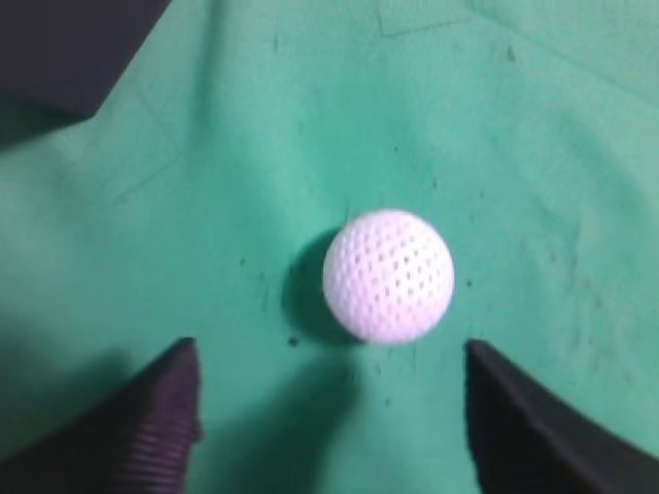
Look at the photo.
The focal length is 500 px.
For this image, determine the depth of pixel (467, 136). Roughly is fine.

approximately 18 centimetres

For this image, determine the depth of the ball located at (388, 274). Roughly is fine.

approximately 14 centimetres

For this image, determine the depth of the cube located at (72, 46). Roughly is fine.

approximately 14 centimetres

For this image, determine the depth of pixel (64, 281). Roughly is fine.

approximately 19 centimetres

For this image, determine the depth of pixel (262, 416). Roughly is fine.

approximately 19 centimetres

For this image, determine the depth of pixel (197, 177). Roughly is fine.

approximately 18 centimetres

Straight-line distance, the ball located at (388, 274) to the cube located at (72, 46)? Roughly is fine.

approximately 11 centimetres

